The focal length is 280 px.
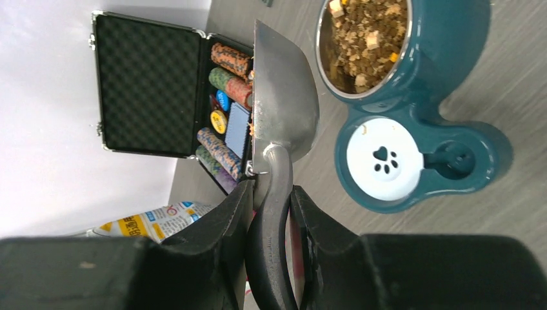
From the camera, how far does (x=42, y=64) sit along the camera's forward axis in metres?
0.561

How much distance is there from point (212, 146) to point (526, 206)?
19.73 inches

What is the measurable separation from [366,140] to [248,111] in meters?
0.240

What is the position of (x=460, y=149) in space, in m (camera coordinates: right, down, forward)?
(0.159, -0.005, 0.236)

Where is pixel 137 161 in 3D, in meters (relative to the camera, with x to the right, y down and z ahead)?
(-0.431, 0.016, 0.869)

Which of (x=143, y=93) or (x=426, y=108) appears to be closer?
(x=426, y=108)

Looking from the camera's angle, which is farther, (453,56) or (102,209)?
(102,209)

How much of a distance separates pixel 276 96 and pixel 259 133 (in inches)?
0.87

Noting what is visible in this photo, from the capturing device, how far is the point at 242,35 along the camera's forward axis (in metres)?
0.527

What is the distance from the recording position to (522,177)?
23.1cm

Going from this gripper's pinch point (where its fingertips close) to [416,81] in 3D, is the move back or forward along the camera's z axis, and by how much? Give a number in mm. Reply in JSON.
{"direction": "forward", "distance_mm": 81}

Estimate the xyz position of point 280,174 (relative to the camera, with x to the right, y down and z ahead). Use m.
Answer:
(0.003, 0.009, 0.136)

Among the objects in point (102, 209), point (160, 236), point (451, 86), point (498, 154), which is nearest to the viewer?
point (498, 154)

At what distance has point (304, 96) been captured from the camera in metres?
0.160

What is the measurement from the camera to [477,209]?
260 mm

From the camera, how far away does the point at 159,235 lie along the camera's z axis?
45.3 cm

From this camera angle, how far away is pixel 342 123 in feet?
1.215

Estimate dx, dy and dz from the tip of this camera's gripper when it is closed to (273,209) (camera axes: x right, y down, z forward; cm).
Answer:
(0.3, 0.6, -3.1)

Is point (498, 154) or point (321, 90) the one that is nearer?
point (498, 154)

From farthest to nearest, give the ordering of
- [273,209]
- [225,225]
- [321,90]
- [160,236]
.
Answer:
[160,236] > [321,90] > [273,209] > [225,225]

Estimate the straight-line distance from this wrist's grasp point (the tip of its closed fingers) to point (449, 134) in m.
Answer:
0.178

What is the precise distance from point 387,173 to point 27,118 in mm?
755

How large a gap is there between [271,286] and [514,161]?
0.249 metres

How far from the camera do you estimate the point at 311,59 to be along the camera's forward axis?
1.308 ft

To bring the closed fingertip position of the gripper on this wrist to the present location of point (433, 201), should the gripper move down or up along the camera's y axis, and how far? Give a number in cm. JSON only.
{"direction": "down", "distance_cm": 3.1}

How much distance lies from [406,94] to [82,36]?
62.3 centimetres

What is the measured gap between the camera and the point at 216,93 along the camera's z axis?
602 millimetres
